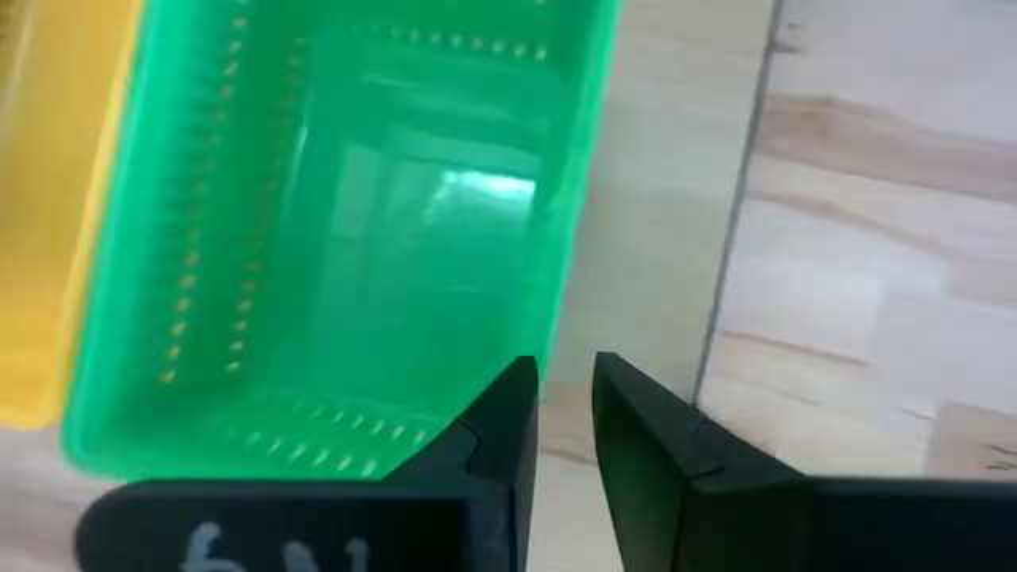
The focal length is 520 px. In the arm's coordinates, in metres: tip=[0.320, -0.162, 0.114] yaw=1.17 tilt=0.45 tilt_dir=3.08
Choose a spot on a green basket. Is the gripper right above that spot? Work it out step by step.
Green basket: at (355, 151)
Where the gripper would land: (582, 346)
Gap right in the picture ≈ -0.094 m
Gap up in the picture ≈ 0.082 m
Picture right, in the arm's axes = (cos(yaw), sin(yaw)) = (cos(1.17), sin(1.17)) = (0.390, 0.921)
Picture up, in the arm's axes = (-sin(yaw), cos(yaw)) = (-0.921, 0.390)
Move = gap right × picture right + gap up × picture up = -0.094 × (0.390, 0.921) + 0.082 × (-0.921, 0.390) = (-0.112, -0.055) m
Goal = tip + move = (0.320, -0.162) + (-0.112, -0.055) = (0.208, -0.217) m
Distance to move = √((-0.112)² + (-0.055)²) = 0.125 m
Lined up (within 0.02 m)? 0.125 ≥ 0.02, so no
